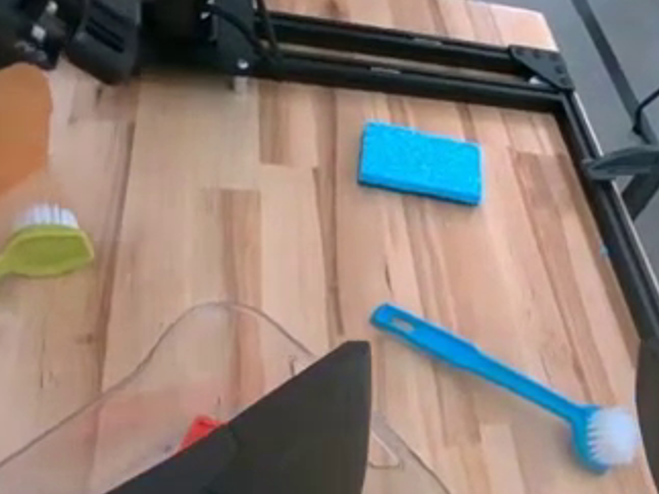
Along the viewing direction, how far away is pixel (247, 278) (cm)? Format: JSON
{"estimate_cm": 47.4}
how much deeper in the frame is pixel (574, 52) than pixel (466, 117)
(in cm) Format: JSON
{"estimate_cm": 165.7}
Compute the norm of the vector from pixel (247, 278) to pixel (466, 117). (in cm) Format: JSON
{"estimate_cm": 27.8}
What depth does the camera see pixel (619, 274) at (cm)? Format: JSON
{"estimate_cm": 52.8}
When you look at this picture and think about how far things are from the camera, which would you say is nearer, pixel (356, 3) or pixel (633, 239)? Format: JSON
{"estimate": "pixel (633, 239)"}
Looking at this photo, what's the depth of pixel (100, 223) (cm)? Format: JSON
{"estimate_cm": 48.2}
